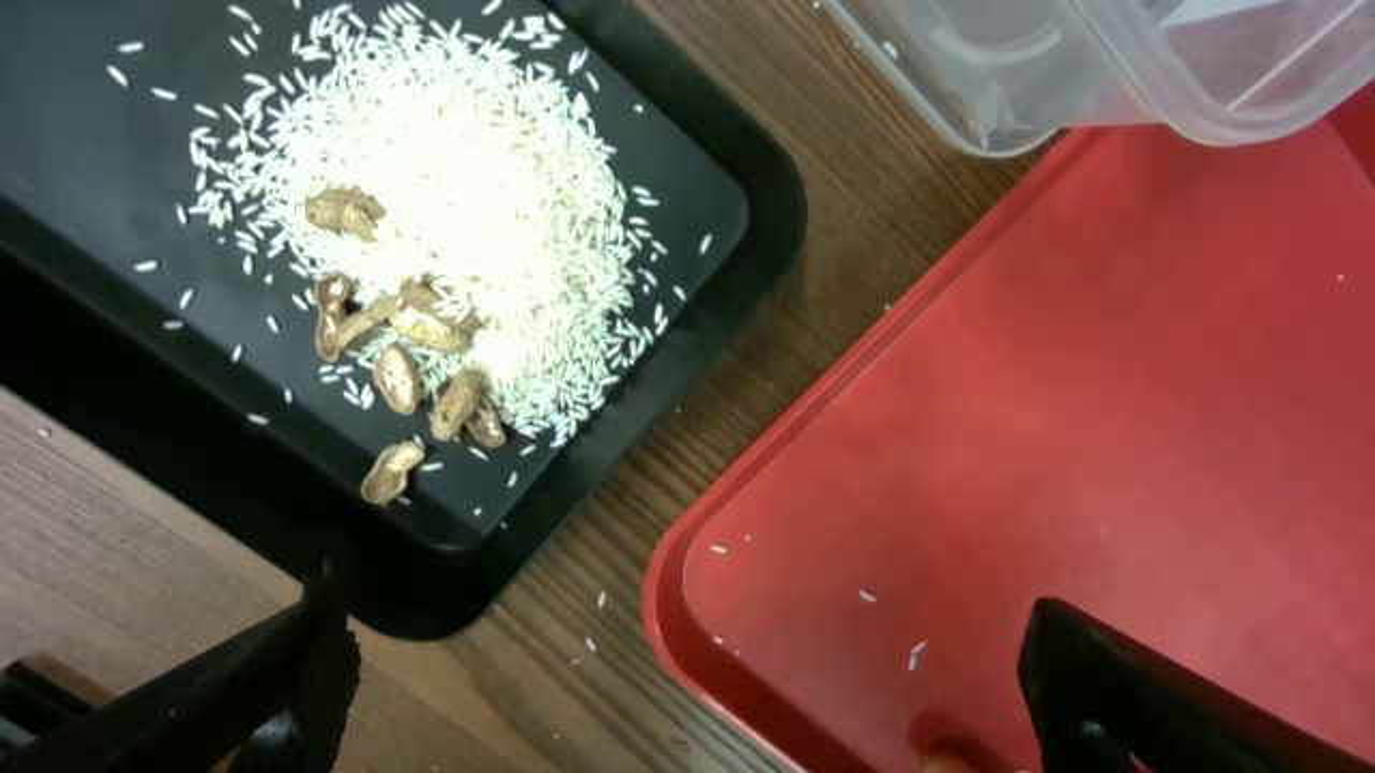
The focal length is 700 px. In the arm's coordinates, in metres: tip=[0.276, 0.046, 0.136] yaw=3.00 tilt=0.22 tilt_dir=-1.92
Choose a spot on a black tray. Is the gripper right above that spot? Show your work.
Black tray: pixel (87, 194)
Spot straight below the gripper: (666, 401)
Offset right in the image ≈ -0.178 m
Offset up in the image ≈ 0.061 m
Image right, in the arm's axes = (cos(yaw), sin(yaw)) = (cos(3.00), sin(3.00)) = (-0.990, 0.141)
Image up, in the arm's axes = (-sin(yaw), cos(yaw)) = (-0.141, -0.990)
Move = offset right × image right + offset up × image up = -0.178 × (-0.990, 0.141) + 0.061 × (-0.141, -0.990) = (0.168, -0.085) m
New position = tip + move = (0.276, 0.046) + (0.168, -0.085) = (0.444, -0.039) m
Length of the move = √(0.168² + (-0.085)²) = 0.188 m
Lined up (within 0.02 m)? 0.188 ≥ 0.02, so no
